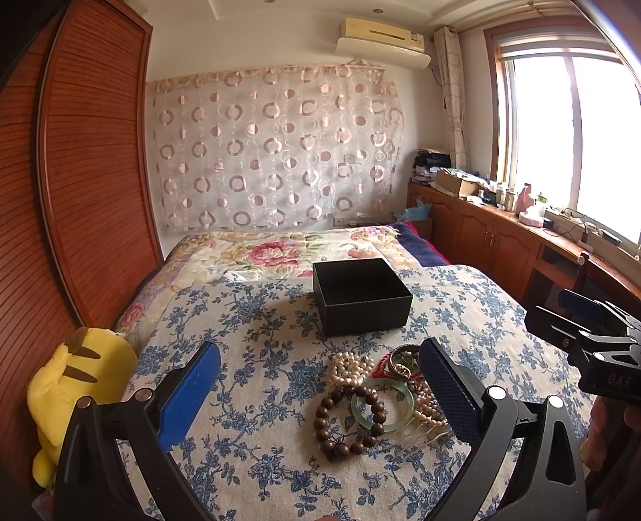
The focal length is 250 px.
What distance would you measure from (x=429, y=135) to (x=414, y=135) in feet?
0.592

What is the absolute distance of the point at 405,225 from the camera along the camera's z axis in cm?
157.1

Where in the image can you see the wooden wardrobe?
(92, 172)

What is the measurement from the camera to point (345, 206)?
2.249 m

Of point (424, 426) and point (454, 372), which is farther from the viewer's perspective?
point (424, 426)

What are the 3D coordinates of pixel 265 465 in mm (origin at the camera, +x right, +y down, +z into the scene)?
(-53, 184, 178)

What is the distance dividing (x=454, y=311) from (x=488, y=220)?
1346 millimetres

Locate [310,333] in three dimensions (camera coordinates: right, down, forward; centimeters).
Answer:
(-1.4, 8.8, 35.4)

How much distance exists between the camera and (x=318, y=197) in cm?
217.9

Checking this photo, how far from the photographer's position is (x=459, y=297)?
0.423 metres

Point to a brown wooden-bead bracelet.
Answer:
[347, 420]

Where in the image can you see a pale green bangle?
(409, 403)

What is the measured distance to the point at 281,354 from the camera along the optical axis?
31.5cm

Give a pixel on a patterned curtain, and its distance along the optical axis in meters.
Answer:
(277, 152), 1.916 meters

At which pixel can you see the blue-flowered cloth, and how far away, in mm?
(256, 405), 242 mm

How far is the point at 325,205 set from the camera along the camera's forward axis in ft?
7.301

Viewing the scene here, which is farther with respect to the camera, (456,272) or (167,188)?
(167,188)

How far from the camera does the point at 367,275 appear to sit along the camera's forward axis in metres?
0.450

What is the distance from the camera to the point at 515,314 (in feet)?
1.186

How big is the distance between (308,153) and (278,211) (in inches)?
23.15

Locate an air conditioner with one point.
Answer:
(381, 38)

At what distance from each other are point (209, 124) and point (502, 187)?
243.8 centimetres

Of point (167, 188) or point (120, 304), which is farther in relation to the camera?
point (167, 188)
